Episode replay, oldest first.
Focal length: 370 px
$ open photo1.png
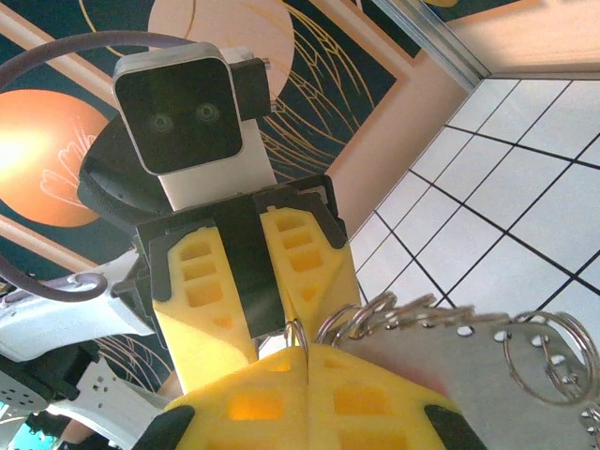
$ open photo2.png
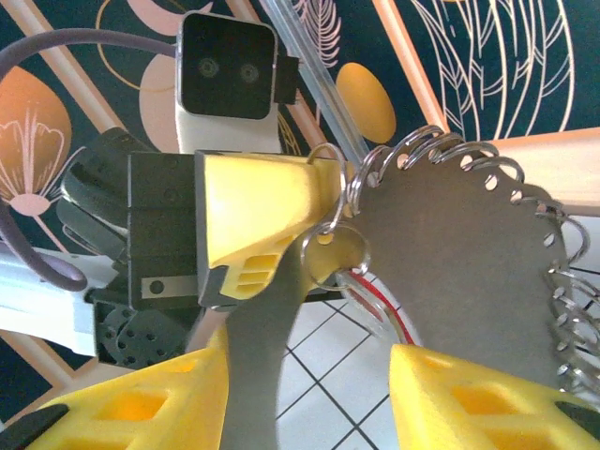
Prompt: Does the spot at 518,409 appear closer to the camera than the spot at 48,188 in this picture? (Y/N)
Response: Y.

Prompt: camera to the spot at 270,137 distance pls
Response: 7.1 inches.

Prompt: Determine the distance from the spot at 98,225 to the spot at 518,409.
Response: 9.3 inches.

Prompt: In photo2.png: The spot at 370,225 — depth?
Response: 3.7 inches.

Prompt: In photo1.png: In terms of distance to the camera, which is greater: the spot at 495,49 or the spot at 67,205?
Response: The spot at 67,205.

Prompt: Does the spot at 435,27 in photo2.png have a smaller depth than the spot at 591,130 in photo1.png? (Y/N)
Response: N.

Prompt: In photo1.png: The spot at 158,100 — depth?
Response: 5.5 inches.

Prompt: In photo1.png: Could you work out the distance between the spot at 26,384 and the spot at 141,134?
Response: 14.6 inches.

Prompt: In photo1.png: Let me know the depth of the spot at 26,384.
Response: 14.7 inches.

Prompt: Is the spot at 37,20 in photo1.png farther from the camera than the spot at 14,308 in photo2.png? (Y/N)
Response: Y.

